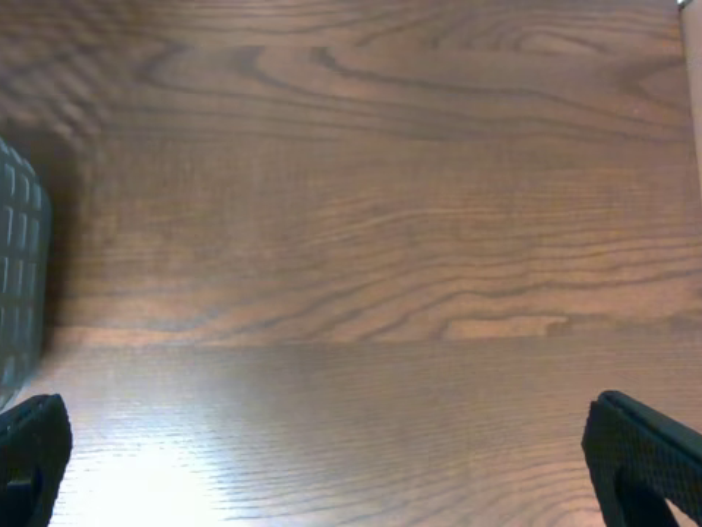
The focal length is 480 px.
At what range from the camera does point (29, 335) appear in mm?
382

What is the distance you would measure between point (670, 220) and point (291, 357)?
40.2 centimetres

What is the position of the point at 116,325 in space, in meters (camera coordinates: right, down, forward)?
(-0.212, 0.056, 0.417)

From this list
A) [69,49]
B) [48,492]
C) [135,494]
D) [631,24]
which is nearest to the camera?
[48,492]

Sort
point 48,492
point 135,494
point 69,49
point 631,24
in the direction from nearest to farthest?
point 48,492 < point 135,494 < point 69,49 < point 631,24

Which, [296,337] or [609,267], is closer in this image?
[296,337]

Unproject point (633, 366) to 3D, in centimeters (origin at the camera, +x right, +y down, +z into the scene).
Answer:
(27.2, 9.9, 46.7)

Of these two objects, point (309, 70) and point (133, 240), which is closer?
point (133, 240)

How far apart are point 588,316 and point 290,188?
0.313 metres

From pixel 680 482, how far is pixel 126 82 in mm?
501

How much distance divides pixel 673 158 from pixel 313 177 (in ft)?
1.214

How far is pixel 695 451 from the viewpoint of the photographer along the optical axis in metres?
0.069

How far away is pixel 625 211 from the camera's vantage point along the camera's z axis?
485mm

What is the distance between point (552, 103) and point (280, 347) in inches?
14.37

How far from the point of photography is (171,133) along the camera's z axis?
443 mm

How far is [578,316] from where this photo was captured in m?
0.466

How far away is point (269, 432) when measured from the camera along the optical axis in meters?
0.422

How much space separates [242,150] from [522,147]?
0.909ft

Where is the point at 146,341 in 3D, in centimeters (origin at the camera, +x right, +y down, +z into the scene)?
(-18.4, 7.0, 41.8)

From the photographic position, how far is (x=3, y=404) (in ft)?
1.159

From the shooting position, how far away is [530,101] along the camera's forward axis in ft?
1.596

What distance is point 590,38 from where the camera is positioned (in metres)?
0.502

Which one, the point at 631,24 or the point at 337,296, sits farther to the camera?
the point at 631,24
